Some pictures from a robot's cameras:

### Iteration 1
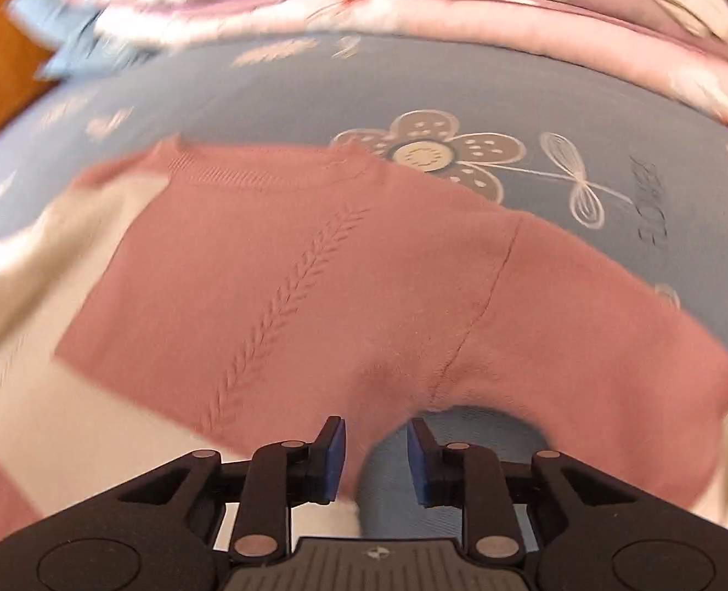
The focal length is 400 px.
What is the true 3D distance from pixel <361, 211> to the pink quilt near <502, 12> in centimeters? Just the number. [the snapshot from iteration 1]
51.1


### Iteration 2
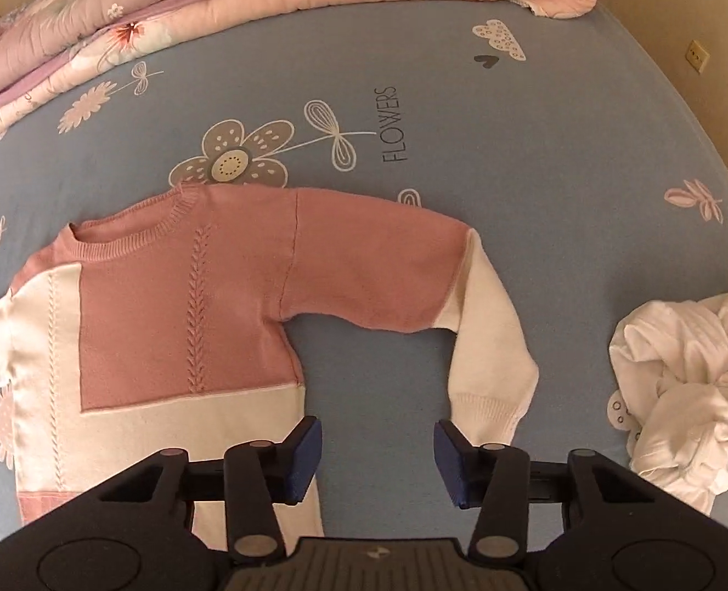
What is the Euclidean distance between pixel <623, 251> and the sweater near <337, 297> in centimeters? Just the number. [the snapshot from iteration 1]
17.4

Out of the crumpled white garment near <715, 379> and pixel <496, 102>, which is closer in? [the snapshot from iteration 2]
crumpled white garment near <715, 379>


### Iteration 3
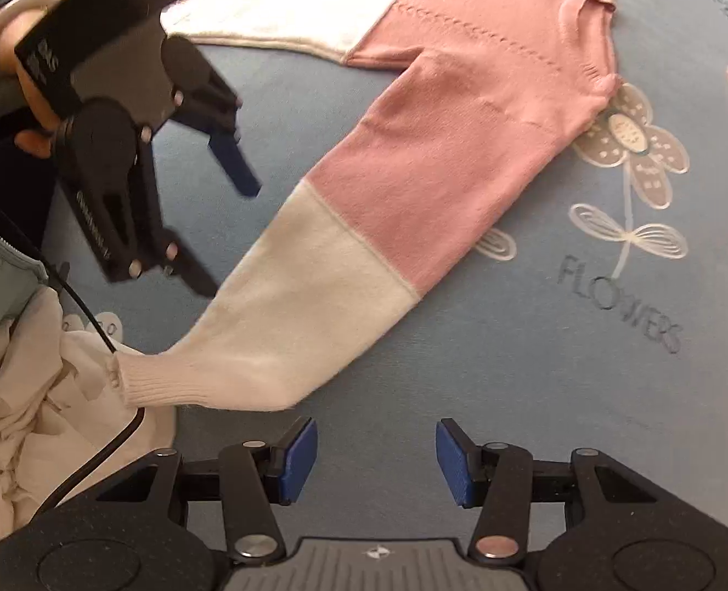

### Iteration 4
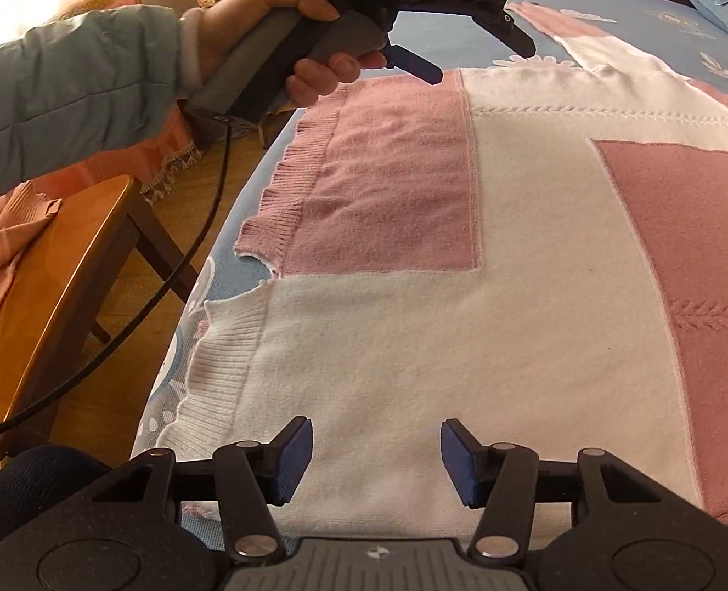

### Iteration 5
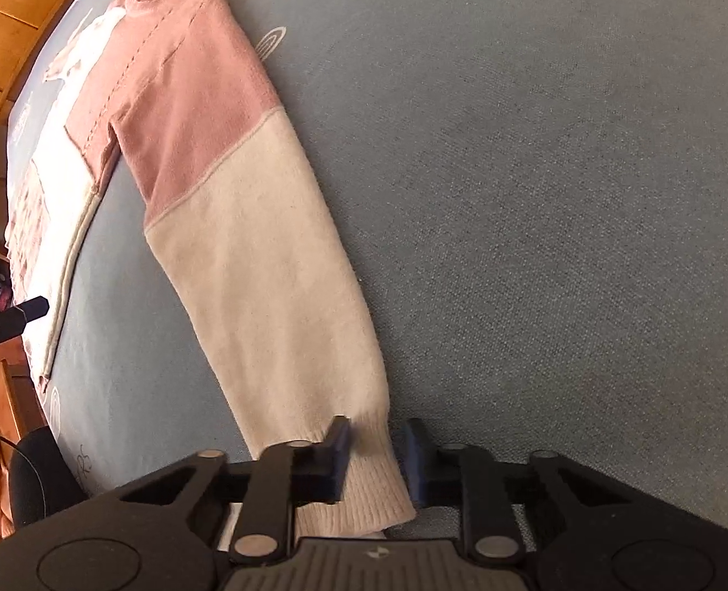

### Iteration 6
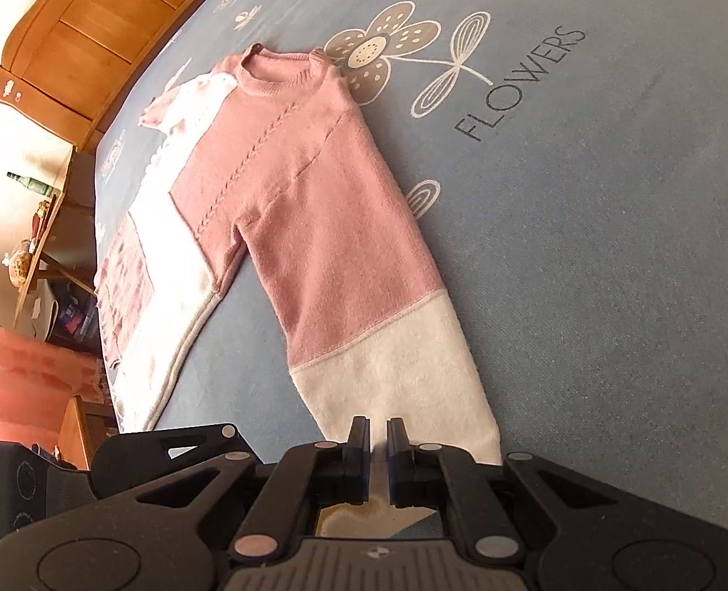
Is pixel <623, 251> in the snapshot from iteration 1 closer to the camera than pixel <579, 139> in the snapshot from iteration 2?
yes

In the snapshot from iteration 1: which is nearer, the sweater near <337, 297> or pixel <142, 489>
pixel <142, 489>

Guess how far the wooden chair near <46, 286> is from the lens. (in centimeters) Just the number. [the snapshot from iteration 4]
40.3

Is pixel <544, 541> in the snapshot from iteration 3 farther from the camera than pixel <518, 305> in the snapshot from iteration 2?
no

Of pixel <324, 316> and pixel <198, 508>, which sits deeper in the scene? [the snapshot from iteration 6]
pixel <324, 316>

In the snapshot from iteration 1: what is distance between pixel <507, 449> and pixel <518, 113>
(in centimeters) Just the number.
30.6

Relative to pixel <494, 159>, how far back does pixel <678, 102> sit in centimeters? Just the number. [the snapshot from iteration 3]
6.8

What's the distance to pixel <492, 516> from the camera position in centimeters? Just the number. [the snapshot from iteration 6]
6.1

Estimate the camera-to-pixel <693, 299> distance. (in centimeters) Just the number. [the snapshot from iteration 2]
37.7

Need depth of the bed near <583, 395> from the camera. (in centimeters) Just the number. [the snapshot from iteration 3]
28.6

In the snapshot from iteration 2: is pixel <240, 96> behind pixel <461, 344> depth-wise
yes

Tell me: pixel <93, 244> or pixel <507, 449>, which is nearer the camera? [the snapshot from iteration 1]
pixel <507, 449>

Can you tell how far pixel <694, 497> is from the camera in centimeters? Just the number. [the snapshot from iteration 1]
10.6

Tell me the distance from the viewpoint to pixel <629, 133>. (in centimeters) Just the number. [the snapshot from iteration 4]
27.5

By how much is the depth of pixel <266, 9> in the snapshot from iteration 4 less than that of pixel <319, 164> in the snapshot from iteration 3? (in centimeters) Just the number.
12.1

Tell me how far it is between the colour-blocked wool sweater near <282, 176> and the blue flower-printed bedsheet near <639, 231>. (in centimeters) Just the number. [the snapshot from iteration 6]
30.1

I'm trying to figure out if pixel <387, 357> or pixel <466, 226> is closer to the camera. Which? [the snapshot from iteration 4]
pixel <387, 357>

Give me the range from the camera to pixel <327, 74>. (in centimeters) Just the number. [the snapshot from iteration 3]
36.2

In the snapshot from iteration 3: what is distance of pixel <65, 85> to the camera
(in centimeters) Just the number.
13.4

